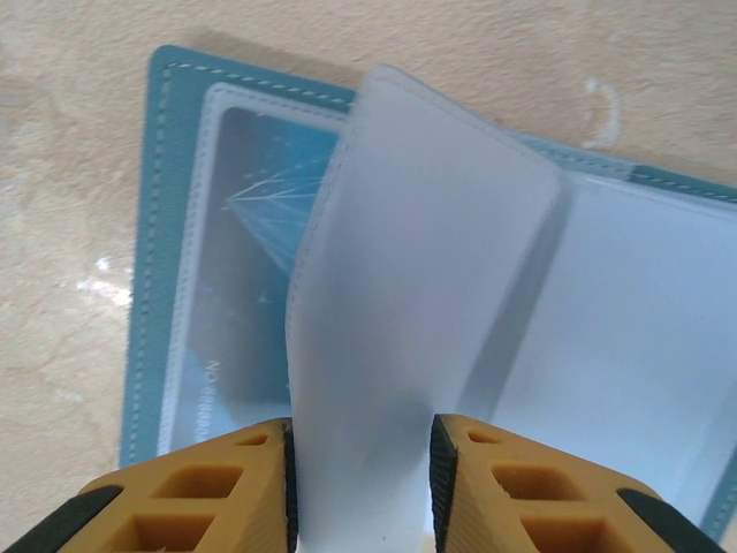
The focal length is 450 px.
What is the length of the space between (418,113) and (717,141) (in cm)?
6.7

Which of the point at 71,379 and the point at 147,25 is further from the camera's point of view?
the point at 71,379

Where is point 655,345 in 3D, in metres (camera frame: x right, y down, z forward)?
(0.066, 0.016, 0.103)

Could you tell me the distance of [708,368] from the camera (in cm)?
10.4

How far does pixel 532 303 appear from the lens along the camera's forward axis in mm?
104

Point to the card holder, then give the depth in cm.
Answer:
(144, 230), 10.1 cm

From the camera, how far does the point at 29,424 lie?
4.66 inches

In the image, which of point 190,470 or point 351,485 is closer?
point 190,470

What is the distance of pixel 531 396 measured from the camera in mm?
109

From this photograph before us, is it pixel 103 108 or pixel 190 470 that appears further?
pixel 103 108

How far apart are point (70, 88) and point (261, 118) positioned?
4.2 cm

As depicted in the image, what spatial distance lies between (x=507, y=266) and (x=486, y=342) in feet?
0.062

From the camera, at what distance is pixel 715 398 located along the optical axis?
107 millimetres

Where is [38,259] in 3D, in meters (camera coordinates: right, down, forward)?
(-0.078, -0.003, 0.107)

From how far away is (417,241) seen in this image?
0.097 m

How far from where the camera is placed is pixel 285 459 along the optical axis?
7.8 centimetres

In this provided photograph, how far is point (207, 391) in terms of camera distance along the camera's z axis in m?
0.110

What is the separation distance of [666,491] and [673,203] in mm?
73
